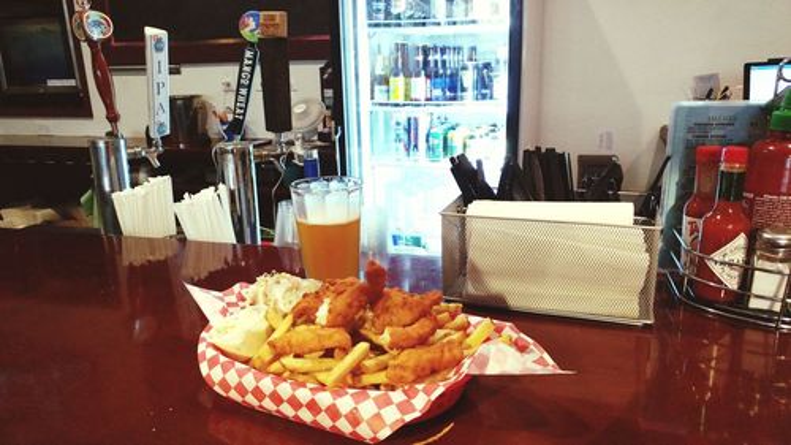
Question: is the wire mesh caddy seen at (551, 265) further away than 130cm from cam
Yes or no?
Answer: no

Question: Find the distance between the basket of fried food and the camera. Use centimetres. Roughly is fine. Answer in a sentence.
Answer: I'd estimate 60cm.

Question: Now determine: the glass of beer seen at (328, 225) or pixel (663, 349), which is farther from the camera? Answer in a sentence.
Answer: The glass of beer seen at (328, 225) is deeper.

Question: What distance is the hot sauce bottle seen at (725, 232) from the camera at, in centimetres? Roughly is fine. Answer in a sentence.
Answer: It's 75cm away.

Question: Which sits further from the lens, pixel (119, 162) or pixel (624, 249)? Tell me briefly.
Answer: Probably pixel (119, 162).

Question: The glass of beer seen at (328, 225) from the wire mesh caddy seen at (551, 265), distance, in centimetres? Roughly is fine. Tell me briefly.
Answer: Straight line: 25cm.

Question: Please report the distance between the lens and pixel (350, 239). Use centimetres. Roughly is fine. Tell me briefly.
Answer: Around 85cm.

